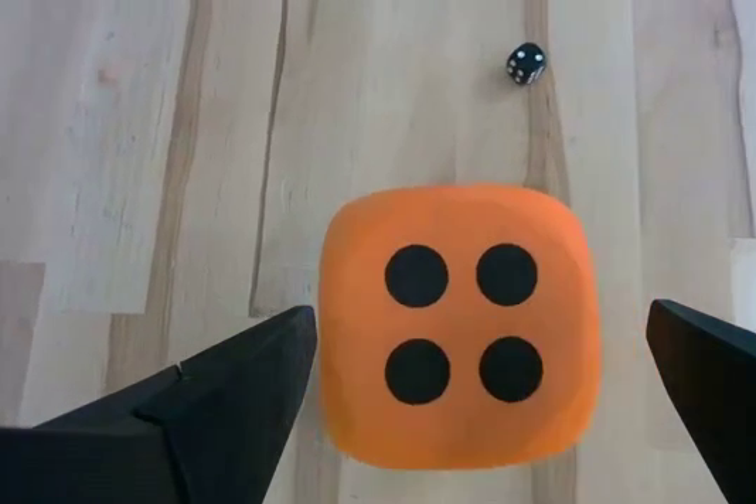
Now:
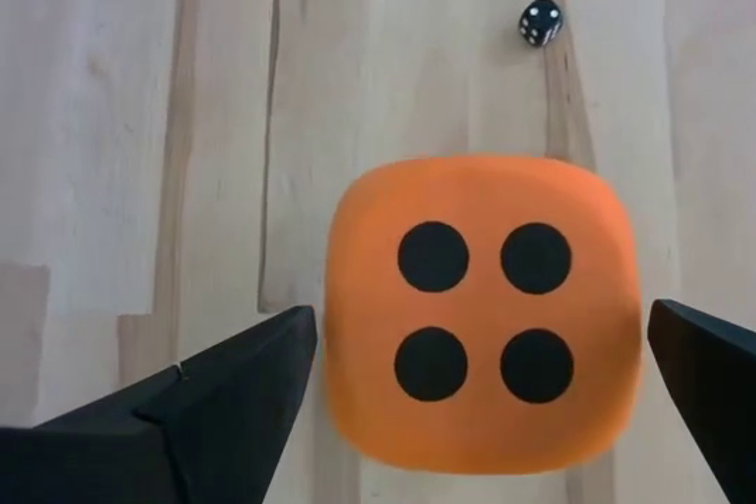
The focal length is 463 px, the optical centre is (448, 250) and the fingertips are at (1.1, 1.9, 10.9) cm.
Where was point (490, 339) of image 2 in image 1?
[469, 346]
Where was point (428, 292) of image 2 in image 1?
[413, 307]
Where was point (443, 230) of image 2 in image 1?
[426, 252]
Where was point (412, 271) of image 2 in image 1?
[398, 288]
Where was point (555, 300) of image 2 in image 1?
[525, 311]
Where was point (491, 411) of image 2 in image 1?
[472, 411]
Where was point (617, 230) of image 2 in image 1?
[580, 251]
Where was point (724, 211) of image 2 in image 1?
[681, 241]
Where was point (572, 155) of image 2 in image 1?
[549, 183]
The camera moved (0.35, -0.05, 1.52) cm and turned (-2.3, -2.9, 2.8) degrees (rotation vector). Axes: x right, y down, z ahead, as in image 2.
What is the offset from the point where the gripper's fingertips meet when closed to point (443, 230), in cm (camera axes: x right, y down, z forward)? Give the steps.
In image 1: (426, 252)
Lens distortion: small
Without the rotation = (426, 252) rotated by (2.3, 2.9, -2.8) degrees = (449, 234)
Parallax in x = 449 − 443 = 6 px, too small to triangulate
Estimated depth ≈ 11.2 cm
Right of the camera = (x − centre x) × depth ÷ focal length = (443 − 448) × 11.2 ÷ 463 = -0.1 cm
Down from the camera = (y − centre y) × depth ÷ focal length = (230 − 250) × 11.2 ÷ 463 = -0.5 cm
Offset = (right, down, depth) − fingertips = (-0.1, -0.5, 11.2) − (1.1, 1.9, 10.9) = (-1.2, -2.4, 0.3) cm
Between the fingers? no
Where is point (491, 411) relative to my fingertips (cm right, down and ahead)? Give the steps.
In image 1: (472, 411)
Lens distortion: small
Without the rotation = (472, 411) rotated by (2.3, 2.9, -2.8) degrees = (502, 389)
Parallax in y = 389 − 411 = -22 px
Pixels from centre = 389 − 250 = 139 px
Depth = (focal length × move down − pixels from centre × move ahead) ÷ parallax = (463 × (-0.05) − 139 × 1.52) ÷ (-22) = (-23.15 − 211.28) ÷ (-22) = -234.43 ÷ (-22) = 10.7 cm
Right of the camera = (x − centre x) × depth ÷ focal length = (491 − 448) × 10.7 ÷ 463 = 1.0 cm
Down from the camera = (y − centre y) × depth ÷ focal length = (411 − 250) × 10.7 ÷ 463 = 3.7 cm
Offset = (right, down, depth) − fingertips = (1.0, 3.7, 10.7) − (1.1, 1.9, 10.9) = (-0.1, 1.8, -0.2) cm
Between the fingers? maybe
